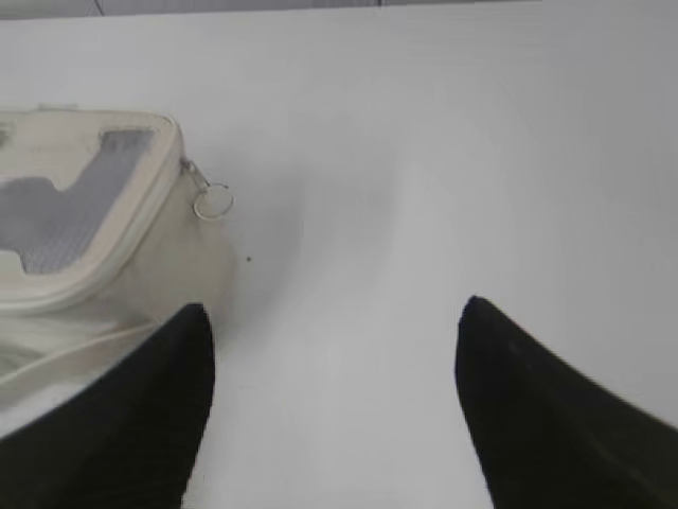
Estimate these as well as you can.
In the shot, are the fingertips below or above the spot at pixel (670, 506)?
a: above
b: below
a

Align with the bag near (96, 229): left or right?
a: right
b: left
b

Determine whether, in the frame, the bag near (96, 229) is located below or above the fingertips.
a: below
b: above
b

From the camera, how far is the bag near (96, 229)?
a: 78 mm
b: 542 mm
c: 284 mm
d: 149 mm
c

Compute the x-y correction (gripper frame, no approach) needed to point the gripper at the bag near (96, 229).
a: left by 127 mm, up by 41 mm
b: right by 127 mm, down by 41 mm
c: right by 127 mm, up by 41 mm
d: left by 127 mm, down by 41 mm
d

